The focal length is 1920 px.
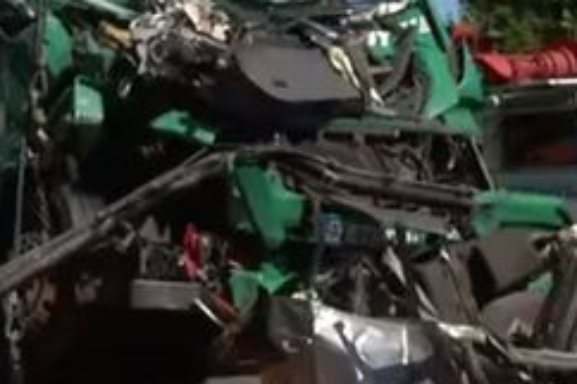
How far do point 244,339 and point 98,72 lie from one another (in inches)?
68.7

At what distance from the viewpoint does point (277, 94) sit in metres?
9.08

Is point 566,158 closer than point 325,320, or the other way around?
point 325,320

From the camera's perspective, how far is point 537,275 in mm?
8075

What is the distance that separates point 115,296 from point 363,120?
153cm

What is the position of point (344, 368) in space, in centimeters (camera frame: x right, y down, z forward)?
(21, 65, 709)

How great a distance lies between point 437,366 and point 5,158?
3635 mm

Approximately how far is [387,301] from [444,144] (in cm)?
216

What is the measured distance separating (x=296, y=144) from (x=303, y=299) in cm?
175

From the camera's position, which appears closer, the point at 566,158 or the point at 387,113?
the point at 387,113

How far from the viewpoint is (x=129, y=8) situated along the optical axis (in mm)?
9571

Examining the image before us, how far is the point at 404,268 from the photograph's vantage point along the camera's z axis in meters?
8.02

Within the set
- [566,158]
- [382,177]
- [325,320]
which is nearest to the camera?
[325,320]

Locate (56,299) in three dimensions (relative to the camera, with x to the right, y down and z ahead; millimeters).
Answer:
(-1104, 510, 9172)

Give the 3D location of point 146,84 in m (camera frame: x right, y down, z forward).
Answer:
(-0.67, -0.51, 9.15)

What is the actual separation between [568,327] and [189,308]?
7.12 feet

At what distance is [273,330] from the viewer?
741 cm

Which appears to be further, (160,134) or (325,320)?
(160,134)

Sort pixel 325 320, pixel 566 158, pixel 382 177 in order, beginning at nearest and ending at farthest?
pixel 325 320
pixel 382 177
pixel 566 158

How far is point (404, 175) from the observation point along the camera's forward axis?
929cm

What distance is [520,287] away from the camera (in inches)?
319

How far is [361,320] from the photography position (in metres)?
7.23

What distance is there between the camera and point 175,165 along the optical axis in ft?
30.4
